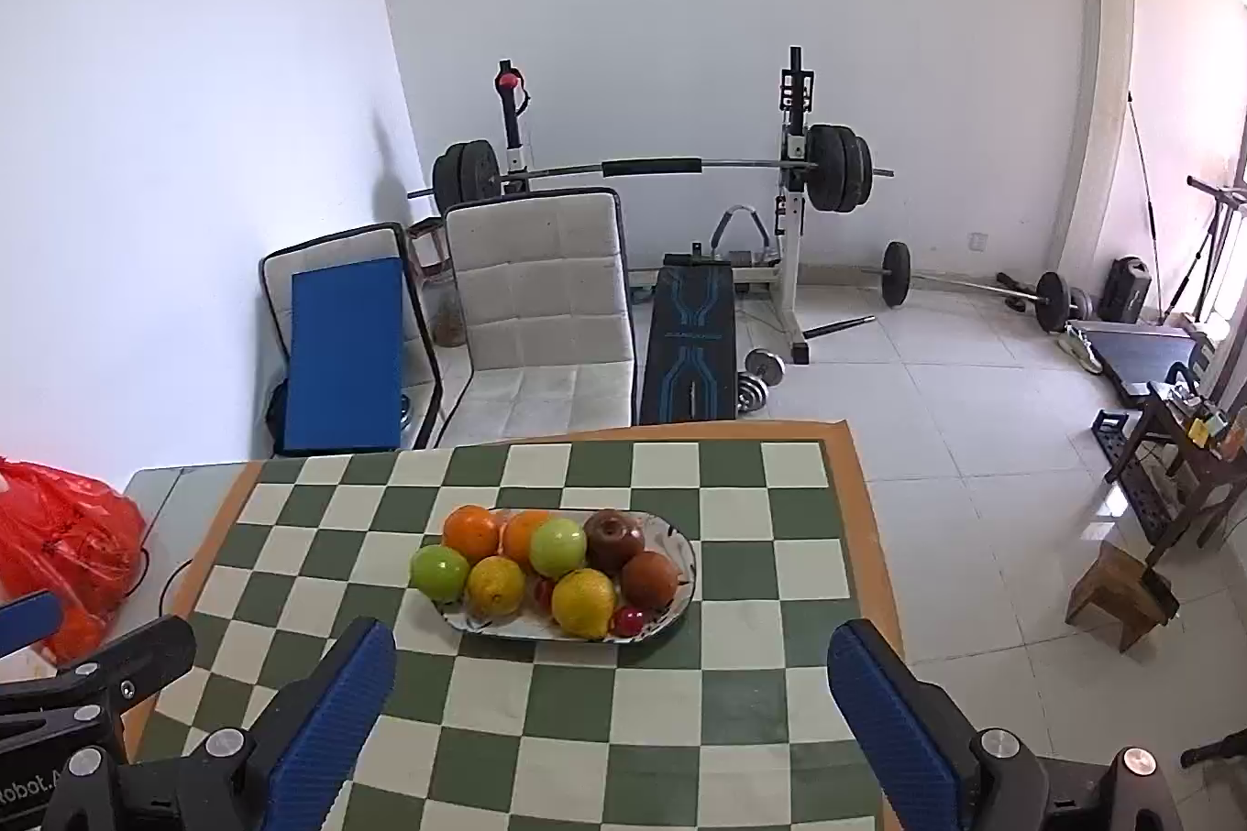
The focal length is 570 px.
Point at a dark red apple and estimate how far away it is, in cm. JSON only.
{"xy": [615, 536], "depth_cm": 55.5}
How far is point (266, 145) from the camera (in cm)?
113.0
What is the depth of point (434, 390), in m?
1.387
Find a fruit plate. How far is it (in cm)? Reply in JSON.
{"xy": [529, 627], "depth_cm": 54.8}
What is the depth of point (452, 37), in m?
1.712
